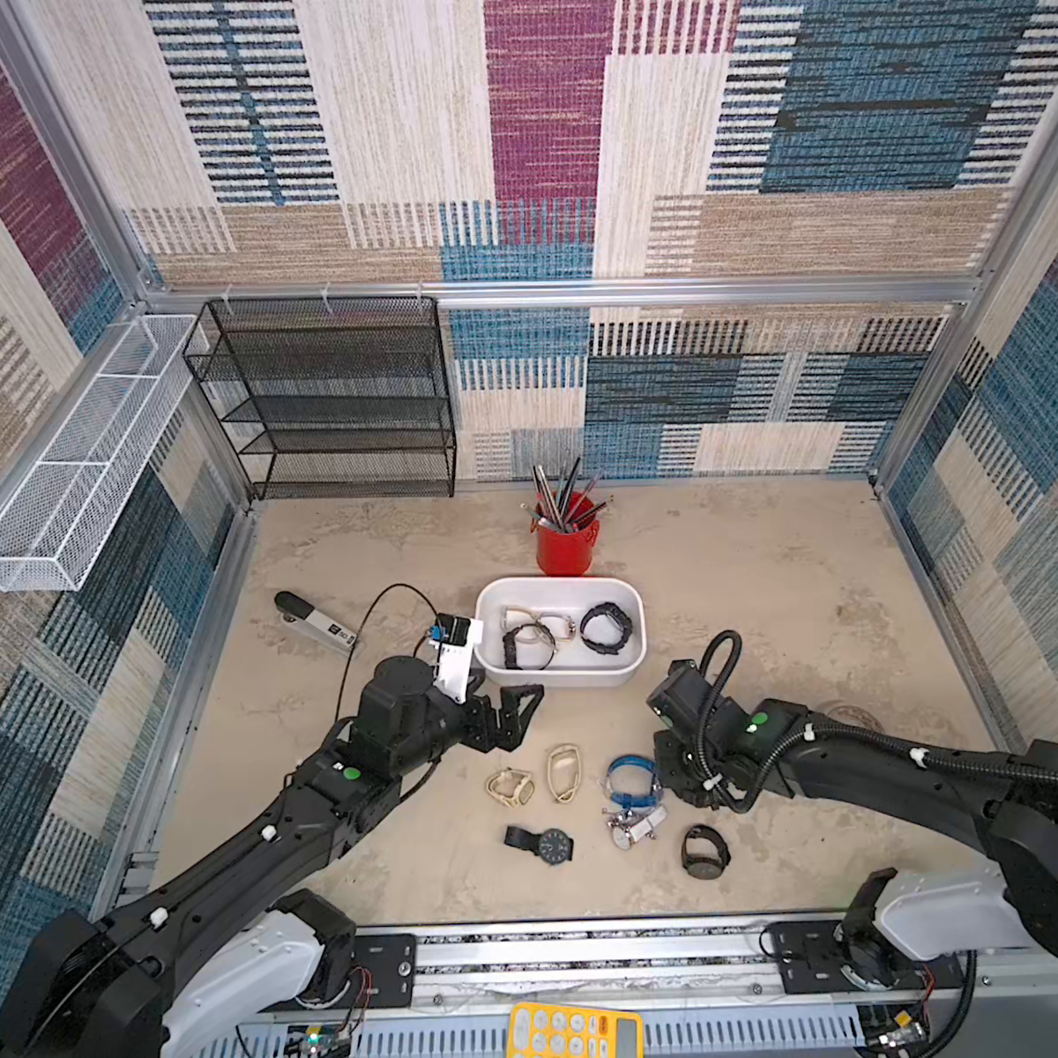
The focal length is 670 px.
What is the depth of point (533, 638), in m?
1.007
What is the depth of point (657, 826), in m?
0.831
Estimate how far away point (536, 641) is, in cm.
100.3
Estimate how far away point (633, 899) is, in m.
0.801
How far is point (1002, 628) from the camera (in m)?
0.970
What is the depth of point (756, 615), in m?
1.052
